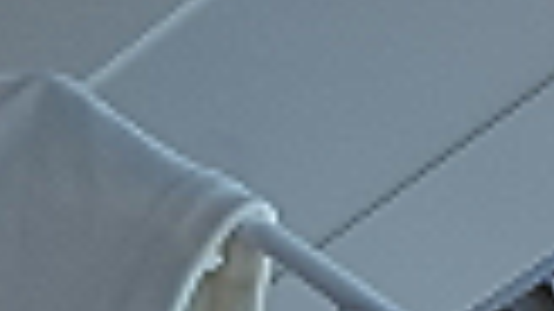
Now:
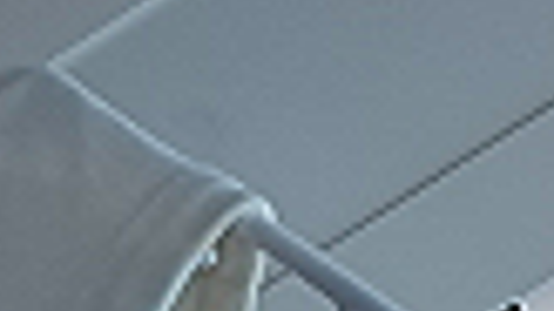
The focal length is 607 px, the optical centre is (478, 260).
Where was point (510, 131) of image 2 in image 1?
[502, 117]
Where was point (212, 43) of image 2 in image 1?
[230, 53]
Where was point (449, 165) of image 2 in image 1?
[447, 152]
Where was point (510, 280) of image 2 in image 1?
[510, 256]
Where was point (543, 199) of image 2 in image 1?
[537, 179]
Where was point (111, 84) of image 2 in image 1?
[145, 95]
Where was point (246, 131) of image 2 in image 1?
[263, 130]
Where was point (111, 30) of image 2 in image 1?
[143, 47]
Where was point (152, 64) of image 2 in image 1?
[179, 75]
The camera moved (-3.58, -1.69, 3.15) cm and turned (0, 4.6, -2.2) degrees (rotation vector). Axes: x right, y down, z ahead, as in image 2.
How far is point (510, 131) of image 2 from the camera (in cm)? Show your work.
Same point in image 1: (502, 117)
Lens distortion: small
Without the rotation = (502, 117) rotated by (0, -4.6, 2.2) degrees = (459, 117)
Disparity in x = 459 − 510 = -51 px
Pixels from centre = 459 − 478 = -19 px
Depth = (focal length × move right − pixels from centre × move ahead) ÷ disparity = (607 × (-3.58) − (-19) × 3.15) ÷ (-51) = (-2173.06 − (-59.85)) ÷ (-51) = -2113.21 ÷ (-51) = 41.4 cm
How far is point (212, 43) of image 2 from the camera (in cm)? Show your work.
Same point in image 1: (230, 53)
Lens distortion: small
Without the rotation = (230, 53) rotated by (0, -4.6, 2.2) degrees = (180, 35)
Disparity in x = 180 − 212 = -32 px
Pixels from centre = 180 − 478 = -298 px
Depth = (focal length × move right − pixels from centre × move ahead) ÷ disparity = (607 × (-3.58) − (-298) × 3.15) ÷ (-32) = (-2173.06 − (-938.7)) ÷ (-32) = -1234.36 ÷ (-32) = 38.6 cm
